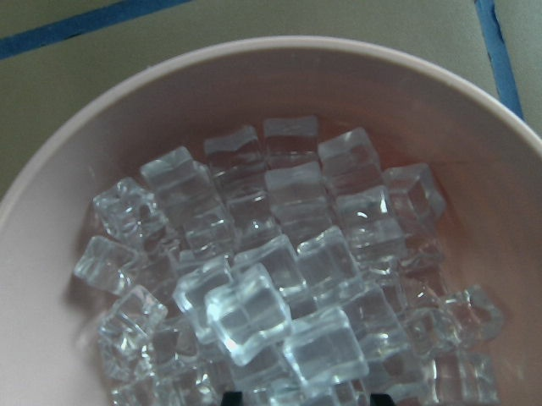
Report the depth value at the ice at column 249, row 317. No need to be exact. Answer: 15 cm
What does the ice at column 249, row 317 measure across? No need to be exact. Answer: 3 cm
